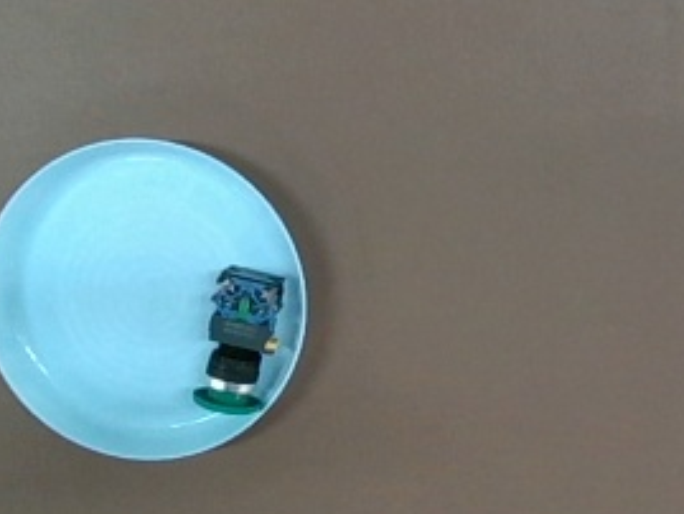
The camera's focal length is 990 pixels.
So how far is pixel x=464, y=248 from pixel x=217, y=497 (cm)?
approximately 21.1 centimeters

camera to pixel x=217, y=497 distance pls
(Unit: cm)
approximately 60.6 centimeters

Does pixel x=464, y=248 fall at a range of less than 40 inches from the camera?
yep

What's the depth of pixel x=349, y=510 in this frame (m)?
approximately 0.598 meters

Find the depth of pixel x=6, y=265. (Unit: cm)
approximately 58.5 centimeters

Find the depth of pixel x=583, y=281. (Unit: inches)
approximately 21.9 inches

